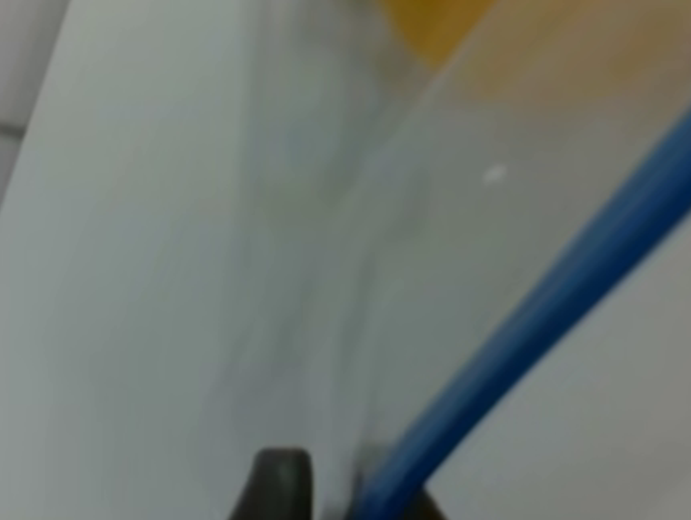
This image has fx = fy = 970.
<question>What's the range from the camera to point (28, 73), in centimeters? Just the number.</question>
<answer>32.5</answer>
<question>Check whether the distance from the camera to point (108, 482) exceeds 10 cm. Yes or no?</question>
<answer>Yes.</answer>
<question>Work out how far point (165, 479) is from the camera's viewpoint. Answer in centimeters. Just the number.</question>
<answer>19.5</answer>
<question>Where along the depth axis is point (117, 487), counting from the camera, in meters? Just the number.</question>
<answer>0.208</answer>
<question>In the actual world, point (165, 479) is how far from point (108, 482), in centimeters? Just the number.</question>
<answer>2.3</answer>
